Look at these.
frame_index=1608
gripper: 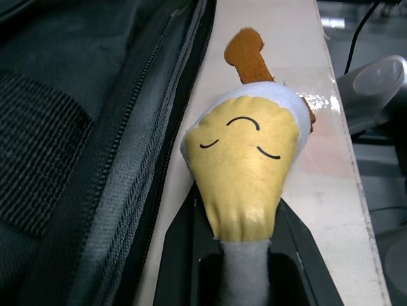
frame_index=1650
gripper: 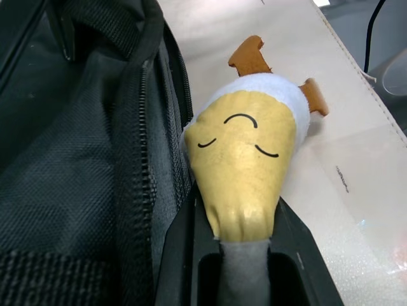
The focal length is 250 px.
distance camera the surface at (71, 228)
~73 mm
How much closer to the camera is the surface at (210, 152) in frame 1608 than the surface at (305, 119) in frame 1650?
28 mm
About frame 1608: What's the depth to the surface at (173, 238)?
~68 mm
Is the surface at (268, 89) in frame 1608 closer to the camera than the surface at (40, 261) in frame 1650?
No
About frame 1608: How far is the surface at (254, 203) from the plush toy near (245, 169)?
~9 mm
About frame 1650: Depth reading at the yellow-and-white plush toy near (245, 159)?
~68 mm
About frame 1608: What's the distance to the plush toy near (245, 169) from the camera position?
~65 mm
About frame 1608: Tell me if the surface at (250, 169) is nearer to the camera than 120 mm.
Yes
